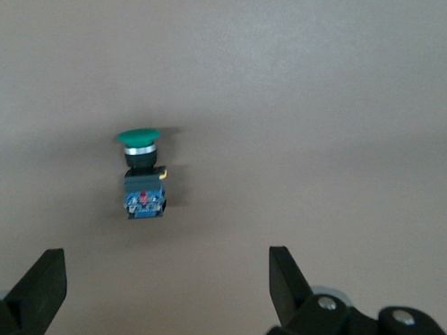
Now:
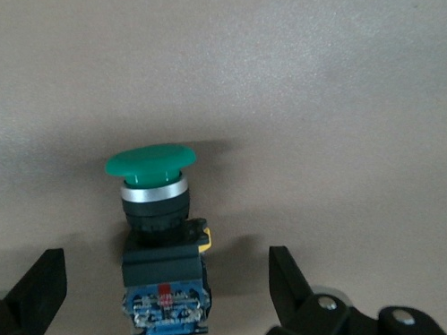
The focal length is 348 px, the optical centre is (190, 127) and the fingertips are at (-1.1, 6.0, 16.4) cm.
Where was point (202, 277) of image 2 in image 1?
[161, 189]
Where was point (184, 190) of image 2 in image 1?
[154, 149]
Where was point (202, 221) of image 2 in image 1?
[163, 167]
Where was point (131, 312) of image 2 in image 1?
[127, 205]
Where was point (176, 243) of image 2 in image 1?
[149, 173]
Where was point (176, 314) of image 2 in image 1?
[148, 207]
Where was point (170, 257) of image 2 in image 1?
[146, 180]
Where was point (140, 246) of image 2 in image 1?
[132, 174]
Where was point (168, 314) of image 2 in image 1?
[144, 207]
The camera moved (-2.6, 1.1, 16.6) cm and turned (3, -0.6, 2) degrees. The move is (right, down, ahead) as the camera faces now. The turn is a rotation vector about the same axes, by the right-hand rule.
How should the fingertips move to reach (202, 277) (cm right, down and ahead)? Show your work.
Match in image 1: (161, 189)
Lens distortion: small
Without the rotation = (161, 189) rotated by (-3, 0.6, -2) degrees = (167, 209)
Disparity in y = 209 - 277 = -68 px
Pixels from centre = 209 - 127 = 82 px
Depth = (focal length × move down - pixels from centre × move ahead) / disparity = (348 × 1.1 - 82 × 16.6) / (-68) = (382.8 - 1361.2) / (-68) = -978.4 / (-68) = 14.4 cm
Right of the camera = (x - centre x) × depth / focal length = (202 - 190) × 14.4 / 348 = 0.5 cm
Down from the camera = (y - centre y) × depth / focal length = (277 - 127) × 14.4 / 348 = 6.2 cm
Offset = (right, down, depth) - fingertips = (0.5, 6.2, 14.4) - (-1.1, 6.0, 16.4) = (1.6, 0.2, -2.0) cm
Would closing now pinch that exact spot? yes
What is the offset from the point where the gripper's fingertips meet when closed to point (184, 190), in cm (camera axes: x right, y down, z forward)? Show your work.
Match in image 1: (154, 149)
Lens distortion: small
Without the rotation = (154, 149) rotated by (-3, 0.6, -2) degrees = (159, 169)
Disparity in x = 159 - 184 = -25 px
Pixels from centre = 159 - 190 = -31 px
Depth = (focal length × move right - pixels from centre × move ahead) / disparity = (348 × (-2.6) - (-31) × 16.6) / (-25) = (-904.8 - (-514.6)) / (-25) = -390.2 / (-25) = 15.6 cm
Right of the camera = (x - centre x) × depth / focal length = (184 - 190) × 15.6 / 348 = -0.3 cm
Down from the camera = (y - centre y) × depth / focal length = (190 - 127) × 15.6 / 348 = 2.8 cm
Offset = (right, down, depth) - fingertips = (-0.3, 2.8, 15.6) - (-1.1, 6.0, 16.4) = (0.8, -3.2, -0.8) cm
Would closing now pinch that exact spot? no
